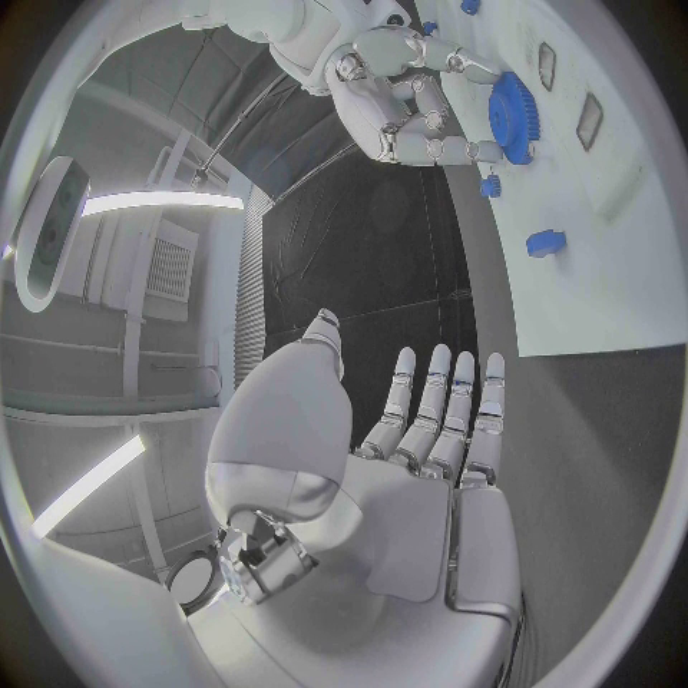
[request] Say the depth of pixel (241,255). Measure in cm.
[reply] Maybe 180.7 cm.
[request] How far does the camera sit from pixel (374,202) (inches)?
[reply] Depth: 33.4 in.
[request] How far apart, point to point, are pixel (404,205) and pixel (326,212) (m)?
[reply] 0.492 m or so.
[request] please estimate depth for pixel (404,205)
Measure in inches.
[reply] Roughly 29.7 in.
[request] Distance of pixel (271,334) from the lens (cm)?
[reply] It's about 138.9 cm away.
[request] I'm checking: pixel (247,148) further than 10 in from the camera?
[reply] Yes
